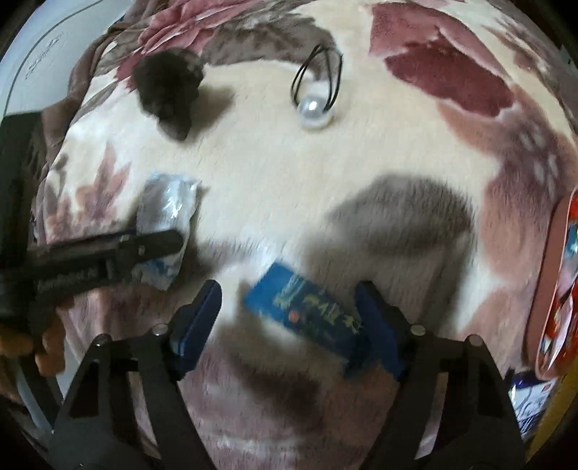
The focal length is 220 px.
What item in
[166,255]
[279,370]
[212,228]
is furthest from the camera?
[212,228]

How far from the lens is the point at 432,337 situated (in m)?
0.064

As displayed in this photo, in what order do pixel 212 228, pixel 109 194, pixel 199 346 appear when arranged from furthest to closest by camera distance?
pixel 109 194 → pixel 212 228 → pixel 199 346

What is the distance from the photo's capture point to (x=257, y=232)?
0.460 feet

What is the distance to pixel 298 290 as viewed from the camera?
117 mm

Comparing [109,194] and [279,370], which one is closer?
[279,370]

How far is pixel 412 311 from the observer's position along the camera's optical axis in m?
0.096

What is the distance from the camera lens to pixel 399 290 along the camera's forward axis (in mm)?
100

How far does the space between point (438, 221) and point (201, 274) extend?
6.23 inches

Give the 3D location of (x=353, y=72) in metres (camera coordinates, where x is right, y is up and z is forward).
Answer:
(0.057, 0.134, 0.146)

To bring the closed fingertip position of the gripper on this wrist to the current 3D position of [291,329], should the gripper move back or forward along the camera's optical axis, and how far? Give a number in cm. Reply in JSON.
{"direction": "back", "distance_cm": 2.1}

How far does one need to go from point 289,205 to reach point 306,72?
12.4cm

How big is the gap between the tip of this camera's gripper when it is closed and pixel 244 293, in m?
0.029

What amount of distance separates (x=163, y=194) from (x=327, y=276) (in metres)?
0.130

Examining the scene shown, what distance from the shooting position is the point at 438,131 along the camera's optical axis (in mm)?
103

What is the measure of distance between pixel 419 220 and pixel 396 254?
0.022 m

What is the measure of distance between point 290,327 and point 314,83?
0.174m

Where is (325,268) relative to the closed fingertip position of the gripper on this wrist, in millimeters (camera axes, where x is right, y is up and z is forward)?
(20, 16, -12)

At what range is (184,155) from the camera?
0.175 meters

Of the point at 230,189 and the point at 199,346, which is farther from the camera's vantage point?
the point at 230,189

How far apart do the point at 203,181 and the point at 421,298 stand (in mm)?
168

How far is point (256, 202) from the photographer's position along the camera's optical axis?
143 mm

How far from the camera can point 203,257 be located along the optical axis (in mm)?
157

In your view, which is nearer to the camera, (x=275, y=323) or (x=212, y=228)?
(x=275, y=323)

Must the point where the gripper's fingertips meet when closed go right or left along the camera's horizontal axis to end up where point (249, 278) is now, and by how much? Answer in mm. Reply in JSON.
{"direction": "left", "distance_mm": 24}

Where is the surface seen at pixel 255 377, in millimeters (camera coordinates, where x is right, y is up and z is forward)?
(-19, -90, 115)

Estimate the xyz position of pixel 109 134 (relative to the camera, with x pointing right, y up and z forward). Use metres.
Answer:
(-0.291, 0.159, 0.254)
